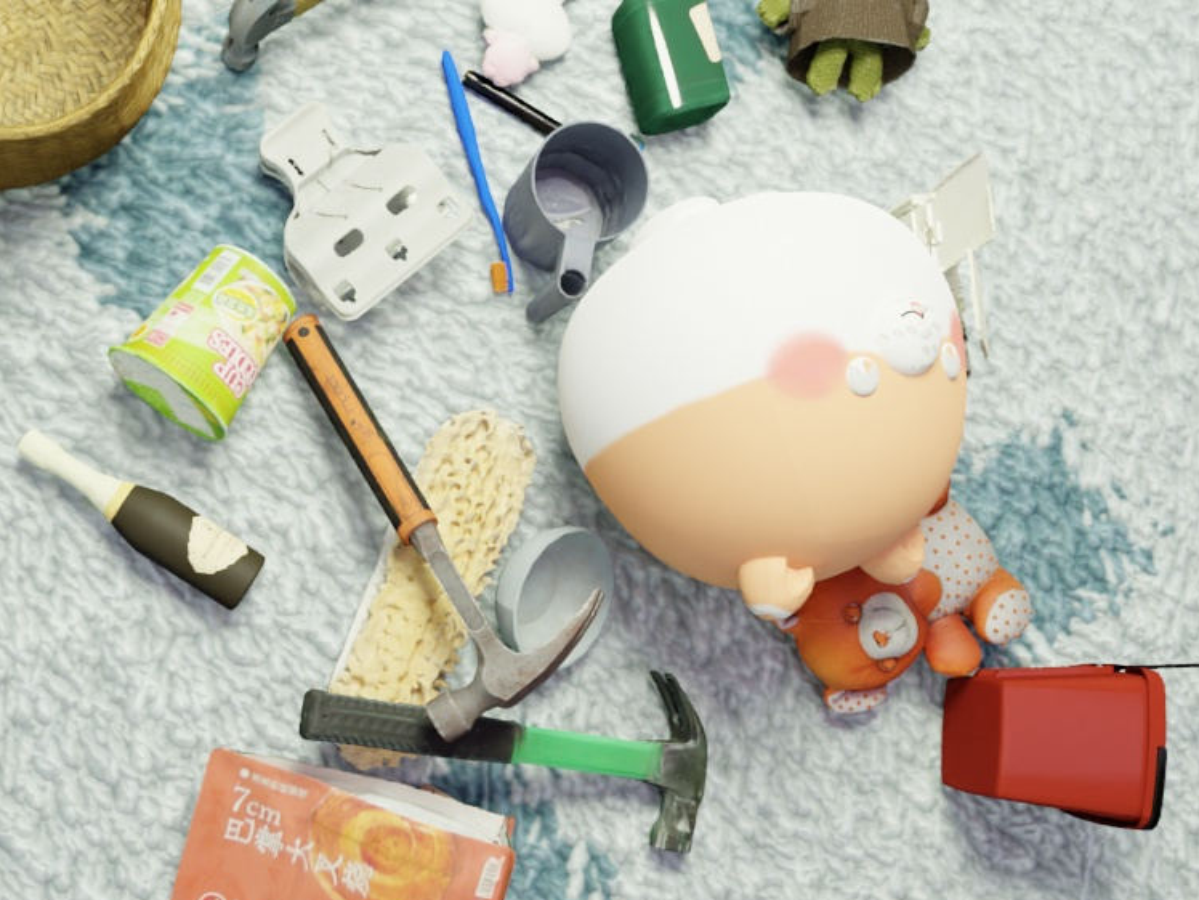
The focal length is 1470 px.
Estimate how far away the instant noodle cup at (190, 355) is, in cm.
101.1
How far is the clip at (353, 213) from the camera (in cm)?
105.3
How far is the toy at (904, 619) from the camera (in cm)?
109.3
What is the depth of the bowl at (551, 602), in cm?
105.8
